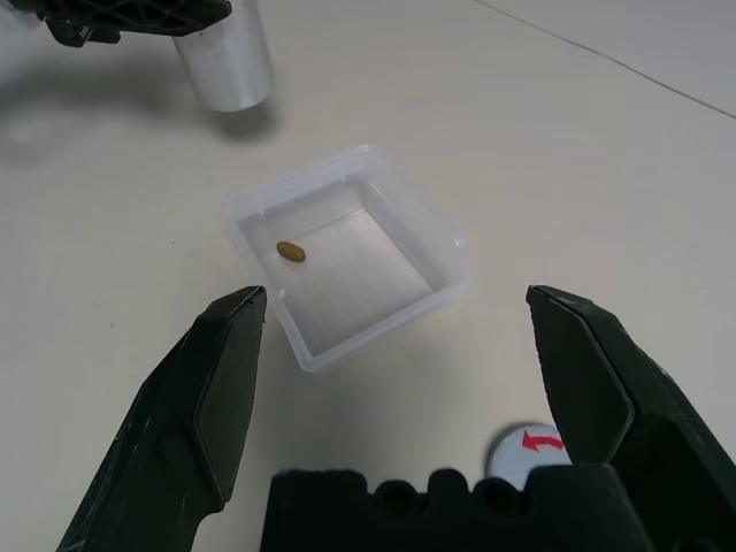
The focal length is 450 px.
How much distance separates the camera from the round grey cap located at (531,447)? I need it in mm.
212 mm.

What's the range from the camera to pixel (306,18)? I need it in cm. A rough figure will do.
51 cm.

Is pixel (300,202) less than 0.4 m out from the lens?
Yes.

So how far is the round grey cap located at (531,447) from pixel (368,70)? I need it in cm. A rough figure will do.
36 cm.

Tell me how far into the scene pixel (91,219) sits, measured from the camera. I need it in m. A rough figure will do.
0.31 m.

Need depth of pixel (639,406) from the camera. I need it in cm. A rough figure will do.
8 cm.

